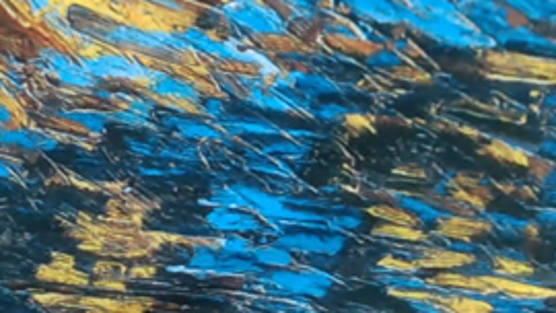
- What depth would a depth sensor at the camera report for point (309, 147)? Use meters. No need to be exact. Return JSON.
- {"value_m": 0.35}
- In three-dimensional space, how far apart are point (530, 101) and point (503, 258)? Use meters. No need to be exact. Return JSON.
- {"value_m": 0.06}
- What is the Euclidean distance between point (334, 77) and point (384, 106)? Use meters. No need to be exact. Return JSON.
- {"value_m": 0.02}
- What's the as-the-crow-flies distance from point (237, 145) to point (309, 147)? Use meters. No need to be exact. Return JSON.
- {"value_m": 0.03}
- What's the z-distance of point (503, 258) from the camera? Use meters. No need to be exact. Return JSON.
- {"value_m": 0.36}
- Find the depth of point (334, 77). Use meters. No need to be exact. Return JSON.
- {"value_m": 0.36}
- Distance of point (384, 106) from the lens? Use meters. No need to be exact. Return JSON.
- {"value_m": 0.36}
- Depth to point (237, 145), please. Use meters. No need to be exact. Return JSON.
- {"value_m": 0.35}
